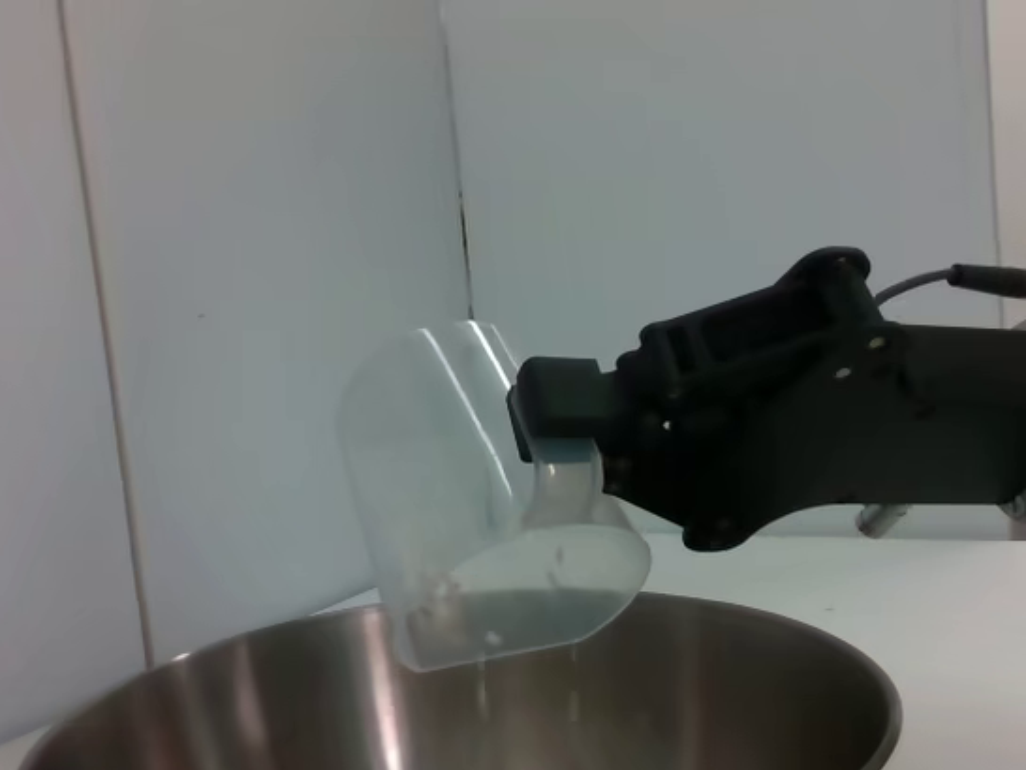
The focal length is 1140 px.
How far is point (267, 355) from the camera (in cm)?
75.3
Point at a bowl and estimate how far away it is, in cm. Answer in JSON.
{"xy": [707, 750], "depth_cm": 35.2}
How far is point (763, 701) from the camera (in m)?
0.34
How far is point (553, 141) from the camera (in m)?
0.90
